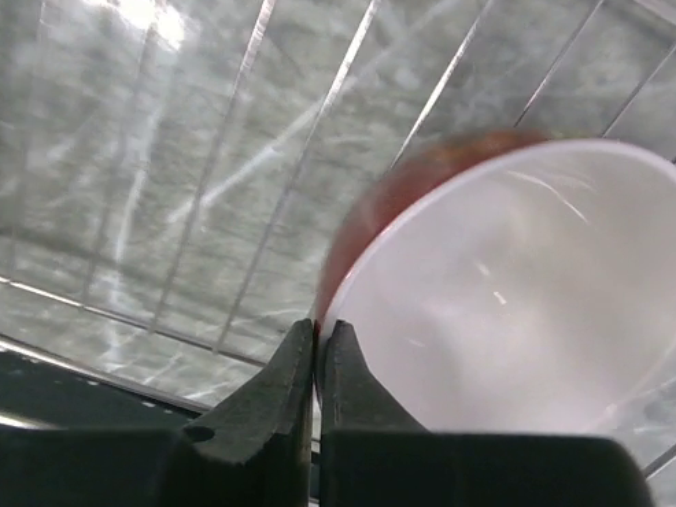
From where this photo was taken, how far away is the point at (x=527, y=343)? 180 mm.
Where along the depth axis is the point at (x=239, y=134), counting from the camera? 214 mm.
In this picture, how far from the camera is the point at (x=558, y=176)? 152 mm.
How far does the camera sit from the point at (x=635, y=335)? 165 mm.
